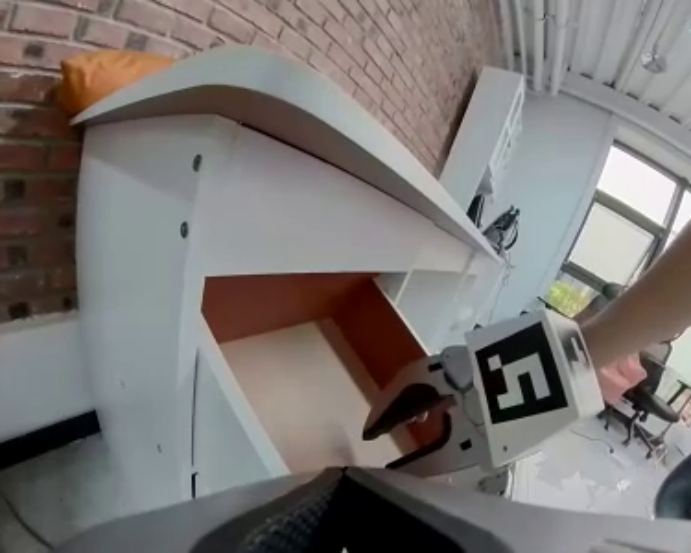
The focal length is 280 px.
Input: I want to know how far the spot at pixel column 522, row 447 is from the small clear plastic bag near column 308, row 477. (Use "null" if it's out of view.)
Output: null
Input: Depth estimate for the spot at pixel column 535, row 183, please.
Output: 251.4 centimeters
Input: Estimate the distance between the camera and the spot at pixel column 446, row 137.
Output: 176.6 centimeters
